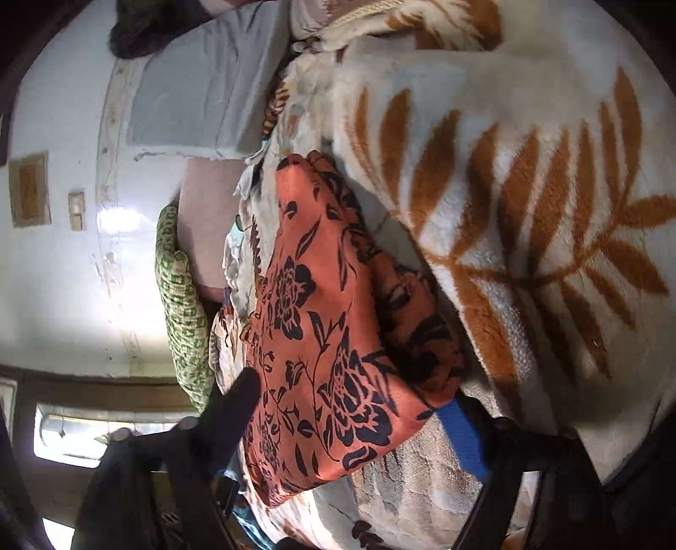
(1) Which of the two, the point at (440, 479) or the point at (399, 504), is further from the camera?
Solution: Probably the point at (399, 504).
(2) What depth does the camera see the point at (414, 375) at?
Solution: Depth: 10.3 cm.
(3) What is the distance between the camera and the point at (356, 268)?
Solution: Roughly 12.9 cm from the viewpoint.
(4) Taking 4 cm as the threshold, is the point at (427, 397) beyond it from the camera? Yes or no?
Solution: yes
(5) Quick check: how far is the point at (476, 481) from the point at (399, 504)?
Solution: It comes to 7.3 cm.
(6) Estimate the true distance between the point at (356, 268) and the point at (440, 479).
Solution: 12.8 cm or so.
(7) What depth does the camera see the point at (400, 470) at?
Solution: About 14.0 cm from the camera.
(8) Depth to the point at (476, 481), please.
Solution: The camera is 9.4 cm from the point at (476, 481).
